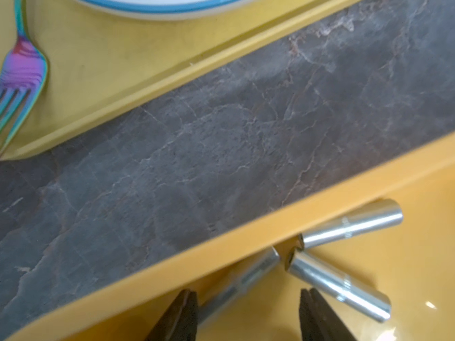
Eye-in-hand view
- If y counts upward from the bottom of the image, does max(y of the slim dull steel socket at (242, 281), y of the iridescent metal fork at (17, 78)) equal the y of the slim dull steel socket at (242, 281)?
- No.
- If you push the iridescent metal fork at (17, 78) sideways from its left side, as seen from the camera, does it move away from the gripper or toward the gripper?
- Toward the gripper.
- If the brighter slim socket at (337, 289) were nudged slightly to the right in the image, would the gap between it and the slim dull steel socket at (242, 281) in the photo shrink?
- No.
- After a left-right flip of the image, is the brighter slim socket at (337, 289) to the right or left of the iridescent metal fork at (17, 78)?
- Left.
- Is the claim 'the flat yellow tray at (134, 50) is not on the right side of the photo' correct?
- Yes.
